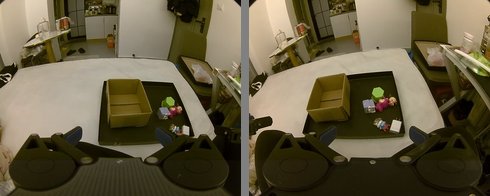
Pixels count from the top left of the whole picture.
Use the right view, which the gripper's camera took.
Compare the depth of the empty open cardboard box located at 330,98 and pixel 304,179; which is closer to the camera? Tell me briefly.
Pixel 304,179 is nearer.
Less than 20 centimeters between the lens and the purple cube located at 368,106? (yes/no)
No
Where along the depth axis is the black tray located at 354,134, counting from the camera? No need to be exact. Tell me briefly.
Roughly 40 centimeters.
